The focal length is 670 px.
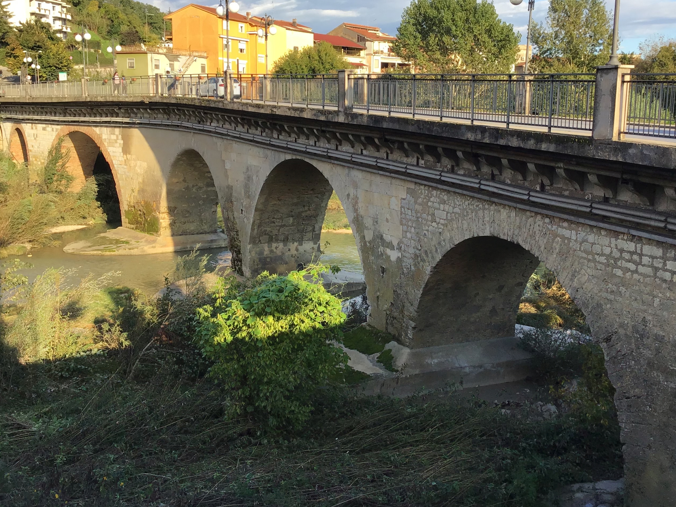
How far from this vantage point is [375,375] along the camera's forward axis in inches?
447

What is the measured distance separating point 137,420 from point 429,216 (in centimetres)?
518

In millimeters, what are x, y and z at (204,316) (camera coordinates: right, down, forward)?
(-1766, 822, 9016)

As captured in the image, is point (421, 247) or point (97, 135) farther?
point (97, 135)

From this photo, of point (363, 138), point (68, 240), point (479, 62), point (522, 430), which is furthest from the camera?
point (479, 62)

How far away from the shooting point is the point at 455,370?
11863 mm

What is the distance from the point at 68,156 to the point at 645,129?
28758 mm

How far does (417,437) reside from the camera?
8712 millimetres

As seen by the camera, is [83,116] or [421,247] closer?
[421,247]

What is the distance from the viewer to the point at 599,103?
283 inches

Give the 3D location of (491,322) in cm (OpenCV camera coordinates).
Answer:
(282, 127, 1235)

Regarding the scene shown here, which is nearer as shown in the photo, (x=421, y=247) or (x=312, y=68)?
(x=421, y=247)

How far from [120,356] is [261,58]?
4186 centimetres

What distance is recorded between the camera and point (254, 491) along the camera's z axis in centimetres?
680

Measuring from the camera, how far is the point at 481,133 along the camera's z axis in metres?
8.70

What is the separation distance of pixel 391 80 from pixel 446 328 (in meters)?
4.39

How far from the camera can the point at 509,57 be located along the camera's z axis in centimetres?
4145

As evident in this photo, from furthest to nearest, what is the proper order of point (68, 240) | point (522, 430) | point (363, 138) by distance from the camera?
point (68, 240)
point (363, 138)
point (522, 430)

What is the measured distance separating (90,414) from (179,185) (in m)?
16.3

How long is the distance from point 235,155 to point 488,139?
11087 millimetres

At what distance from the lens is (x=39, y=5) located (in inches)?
2721

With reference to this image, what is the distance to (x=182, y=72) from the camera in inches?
1596

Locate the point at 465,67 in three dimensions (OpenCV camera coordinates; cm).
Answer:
(808, -1181, 4206)
